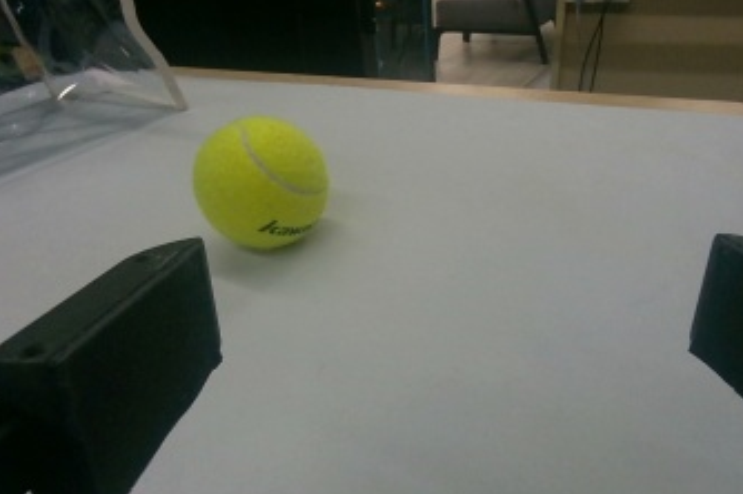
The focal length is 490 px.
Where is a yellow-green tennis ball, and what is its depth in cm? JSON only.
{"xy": [261, 179], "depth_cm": 22.0}
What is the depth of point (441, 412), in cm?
16.4
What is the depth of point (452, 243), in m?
0.246
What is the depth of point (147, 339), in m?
0.068
